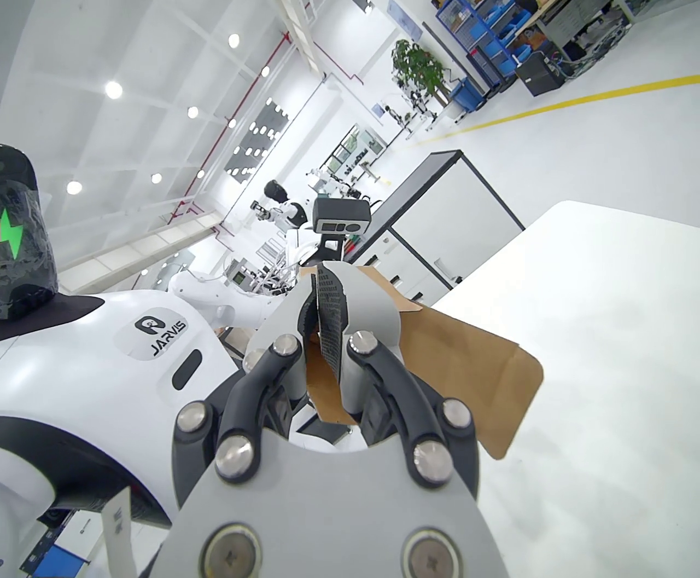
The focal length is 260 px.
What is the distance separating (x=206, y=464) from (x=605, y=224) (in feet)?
2.562

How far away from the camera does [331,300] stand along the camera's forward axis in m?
0.112

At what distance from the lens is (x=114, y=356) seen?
0.997 feet

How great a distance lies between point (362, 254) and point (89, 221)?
572.8 centimetres

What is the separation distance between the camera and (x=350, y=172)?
653.7 cm

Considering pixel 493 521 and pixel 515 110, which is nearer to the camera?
pixel 493 521

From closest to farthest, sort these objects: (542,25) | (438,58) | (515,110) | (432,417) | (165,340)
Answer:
(432,417)
(165,340)
(542,25)
(515,110)
(438,58)

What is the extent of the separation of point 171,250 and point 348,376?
6.921m

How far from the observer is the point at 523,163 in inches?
92.74

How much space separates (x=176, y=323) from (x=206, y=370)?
0.083 m

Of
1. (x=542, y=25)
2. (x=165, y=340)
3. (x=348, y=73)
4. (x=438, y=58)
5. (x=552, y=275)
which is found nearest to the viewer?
(x=165, y=340)

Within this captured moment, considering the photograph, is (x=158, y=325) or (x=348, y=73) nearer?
(x=158, y=325)

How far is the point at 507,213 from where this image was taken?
1012 mm

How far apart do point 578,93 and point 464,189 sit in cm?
272.8

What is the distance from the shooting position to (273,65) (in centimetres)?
621.2

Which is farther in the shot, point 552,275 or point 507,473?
point 552,275

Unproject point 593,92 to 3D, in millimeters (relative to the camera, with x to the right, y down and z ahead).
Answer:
(2329, -1720, 2099)

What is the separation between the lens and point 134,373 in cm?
30.3

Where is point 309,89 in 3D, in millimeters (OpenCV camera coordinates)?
(-661, -4765, 6356)

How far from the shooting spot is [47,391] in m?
0.260

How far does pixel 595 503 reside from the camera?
28.4cm

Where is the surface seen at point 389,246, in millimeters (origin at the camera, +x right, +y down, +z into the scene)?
(216, -150, 1104)

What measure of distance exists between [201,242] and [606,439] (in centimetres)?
725.8
